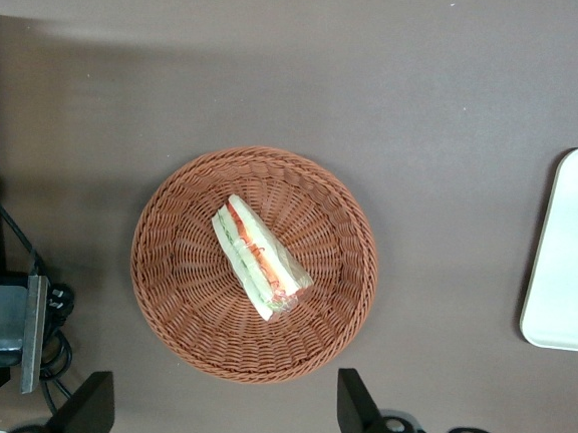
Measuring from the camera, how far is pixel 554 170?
1.598 feet

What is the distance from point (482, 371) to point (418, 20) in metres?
0.47

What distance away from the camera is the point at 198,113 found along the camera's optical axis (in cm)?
48.1

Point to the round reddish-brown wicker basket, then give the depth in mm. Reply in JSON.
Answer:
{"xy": [159, 276], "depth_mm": 483}

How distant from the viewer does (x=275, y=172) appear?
0.46 metres

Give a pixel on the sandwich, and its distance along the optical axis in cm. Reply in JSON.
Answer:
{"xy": [259, 259], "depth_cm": 40.5}

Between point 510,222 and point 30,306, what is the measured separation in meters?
0.59

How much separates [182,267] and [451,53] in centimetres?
42.1

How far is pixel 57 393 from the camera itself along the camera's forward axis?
550 millimetres

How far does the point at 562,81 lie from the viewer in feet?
1.54

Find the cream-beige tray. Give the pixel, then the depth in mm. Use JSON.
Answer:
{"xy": [570, 256], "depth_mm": 502}

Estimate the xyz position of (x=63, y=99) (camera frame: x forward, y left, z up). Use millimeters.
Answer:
(481, 282, 146)

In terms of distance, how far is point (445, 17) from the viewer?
45.8 centimetres

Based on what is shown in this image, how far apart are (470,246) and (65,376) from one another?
589 mm

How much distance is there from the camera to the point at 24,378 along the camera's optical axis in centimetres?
44.9

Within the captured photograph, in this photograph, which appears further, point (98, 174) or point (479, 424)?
point (479, 424)

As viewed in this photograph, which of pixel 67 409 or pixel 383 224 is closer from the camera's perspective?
pixel 67 409

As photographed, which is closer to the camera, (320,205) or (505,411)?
(320,205)

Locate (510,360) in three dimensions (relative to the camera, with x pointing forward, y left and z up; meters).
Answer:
(0.533, -0.303, -0.197)

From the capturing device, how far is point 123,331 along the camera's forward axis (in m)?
0.53
